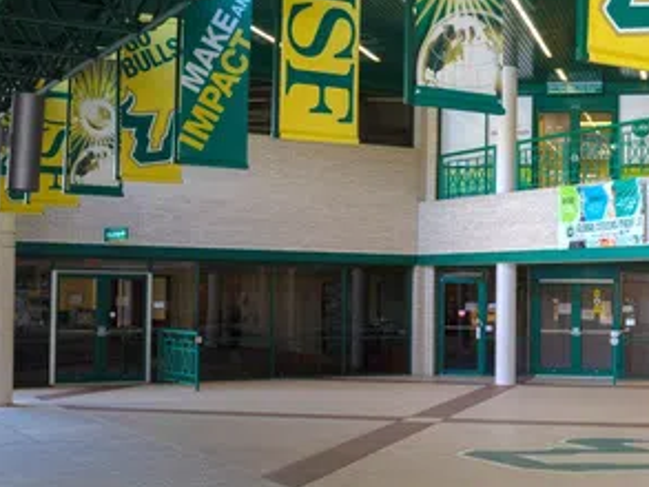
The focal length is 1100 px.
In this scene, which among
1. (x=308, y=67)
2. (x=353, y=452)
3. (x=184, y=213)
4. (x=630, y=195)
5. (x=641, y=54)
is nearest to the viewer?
(x=641, y=54)

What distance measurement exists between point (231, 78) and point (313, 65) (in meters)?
1.68

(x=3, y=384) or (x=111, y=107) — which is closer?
(x=111, y=107)

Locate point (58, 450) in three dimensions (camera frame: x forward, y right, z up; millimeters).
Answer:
(13891, -3089, -2469)

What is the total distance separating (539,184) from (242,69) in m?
14.1

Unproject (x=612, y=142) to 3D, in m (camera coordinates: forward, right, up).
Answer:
(22.52, 6.02, 2.13)

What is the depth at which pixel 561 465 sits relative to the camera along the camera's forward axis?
12116 mm

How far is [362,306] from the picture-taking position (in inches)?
1009

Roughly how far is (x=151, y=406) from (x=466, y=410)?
520cm

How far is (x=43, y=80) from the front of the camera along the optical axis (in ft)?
46.7

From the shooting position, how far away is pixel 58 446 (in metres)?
14.3

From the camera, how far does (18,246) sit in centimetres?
2235

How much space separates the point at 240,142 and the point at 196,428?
204 inches

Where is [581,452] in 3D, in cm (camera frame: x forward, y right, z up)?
(1311, 312, -256)

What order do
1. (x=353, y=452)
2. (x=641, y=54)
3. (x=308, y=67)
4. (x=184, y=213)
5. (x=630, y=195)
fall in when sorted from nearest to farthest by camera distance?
(x=641, y=54)
(x=308, y=67)
(x=353, y=452)
(x=630, y=195)
(x=184, y=213)

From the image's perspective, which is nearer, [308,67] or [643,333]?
[308,67]

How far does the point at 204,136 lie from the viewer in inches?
483

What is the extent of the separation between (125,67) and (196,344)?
9039 millimetres

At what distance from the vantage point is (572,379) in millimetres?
23798

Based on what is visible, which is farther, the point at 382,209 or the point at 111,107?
the point at 382,209

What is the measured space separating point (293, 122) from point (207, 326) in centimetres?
1407

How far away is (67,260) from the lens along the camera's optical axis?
23210 mm

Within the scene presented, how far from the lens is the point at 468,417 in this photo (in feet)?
56.2
